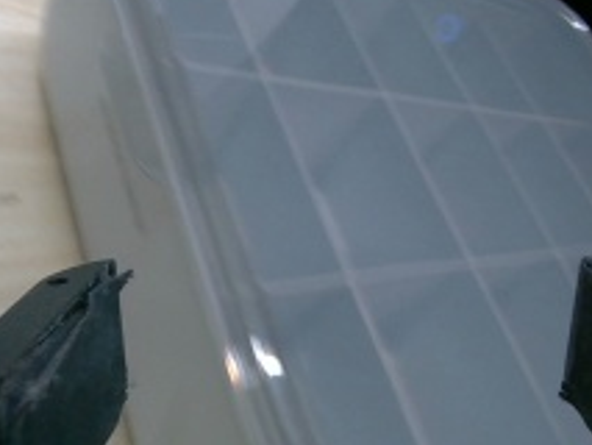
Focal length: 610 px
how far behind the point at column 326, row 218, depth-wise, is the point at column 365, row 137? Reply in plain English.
That's about 1.3 inches.
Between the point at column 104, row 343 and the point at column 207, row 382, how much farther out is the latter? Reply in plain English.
The point at column 207, row 382 sits 1.8 inches further back.
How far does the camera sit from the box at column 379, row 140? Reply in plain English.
Looks like 9.0 inches.
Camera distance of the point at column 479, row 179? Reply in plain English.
9.9 inches or so.
